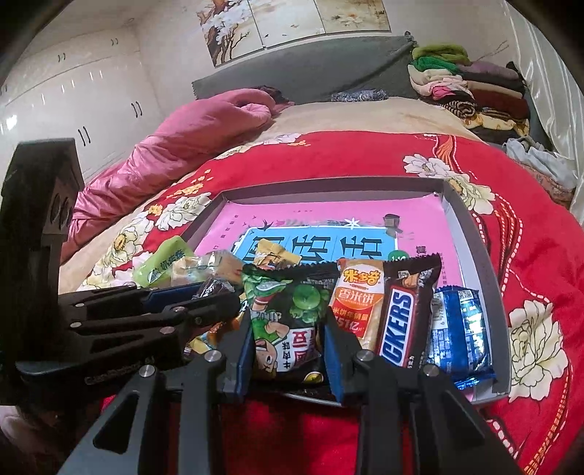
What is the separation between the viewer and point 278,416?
10.8cm

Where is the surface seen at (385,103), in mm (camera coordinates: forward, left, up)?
(1007, -562, 893)

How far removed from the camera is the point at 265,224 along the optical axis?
0.868 ft

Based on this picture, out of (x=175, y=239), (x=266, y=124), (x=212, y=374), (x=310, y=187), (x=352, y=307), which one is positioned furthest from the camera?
(x=266, y=124)

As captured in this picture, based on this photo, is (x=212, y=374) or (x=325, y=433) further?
(x=325, y=433)

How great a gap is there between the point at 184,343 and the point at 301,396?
63mm

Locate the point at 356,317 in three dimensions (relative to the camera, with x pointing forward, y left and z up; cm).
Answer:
(12.5, -3.9, -3.7)

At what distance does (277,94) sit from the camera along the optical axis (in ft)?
4.877

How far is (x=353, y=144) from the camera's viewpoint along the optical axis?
0.419 metres

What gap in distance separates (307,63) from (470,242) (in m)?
2.042

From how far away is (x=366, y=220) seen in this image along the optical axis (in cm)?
22.3

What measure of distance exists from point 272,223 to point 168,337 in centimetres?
20.0

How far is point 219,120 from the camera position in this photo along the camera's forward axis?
2.149 feet

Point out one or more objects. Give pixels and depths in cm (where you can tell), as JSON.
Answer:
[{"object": "red floral bedspread", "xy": [529, 256]}, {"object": "green pea snack bag", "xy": [292, 311], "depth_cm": 10.0}]

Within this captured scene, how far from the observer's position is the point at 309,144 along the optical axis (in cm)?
47.4

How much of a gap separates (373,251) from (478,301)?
10.6cm

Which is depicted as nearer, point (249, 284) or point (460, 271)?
point (249, 284)

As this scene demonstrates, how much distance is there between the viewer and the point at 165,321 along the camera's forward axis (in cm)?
9.7
